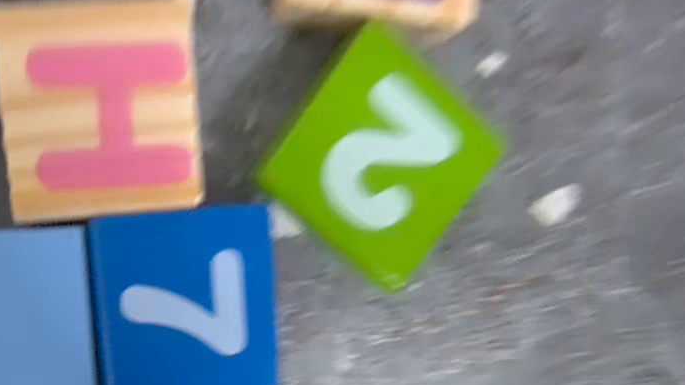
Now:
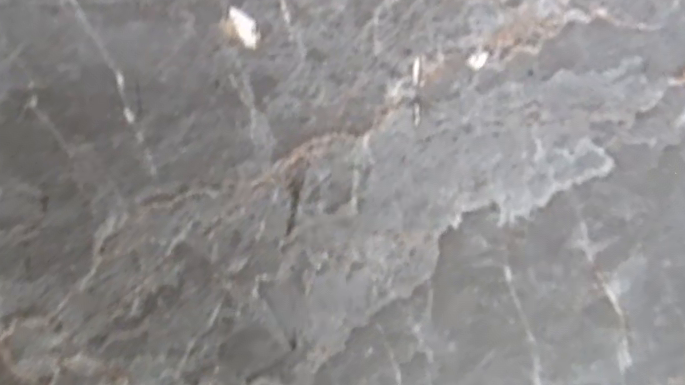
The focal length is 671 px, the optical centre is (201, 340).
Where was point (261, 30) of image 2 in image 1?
out of view
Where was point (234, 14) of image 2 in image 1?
out of view
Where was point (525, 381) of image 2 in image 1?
out of view
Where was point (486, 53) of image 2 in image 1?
out of view
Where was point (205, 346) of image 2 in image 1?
out of view
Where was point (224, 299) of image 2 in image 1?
out of view
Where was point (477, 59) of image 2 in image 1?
out of view
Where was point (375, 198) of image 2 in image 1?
out of view
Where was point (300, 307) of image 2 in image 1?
out of view
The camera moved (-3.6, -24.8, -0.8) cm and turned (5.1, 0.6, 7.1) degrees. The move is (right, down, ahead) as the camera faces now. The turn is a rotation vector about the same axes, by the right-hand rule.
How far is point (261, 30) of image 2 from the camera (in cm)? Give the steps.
Match in image 1: out of view, so can't triangulate
Depth ~ 9.6 cm
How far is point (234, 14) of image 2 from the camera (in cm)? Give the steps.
Match in image 1: out of view, so can't triangulate
Depth ~ 9.5 cm
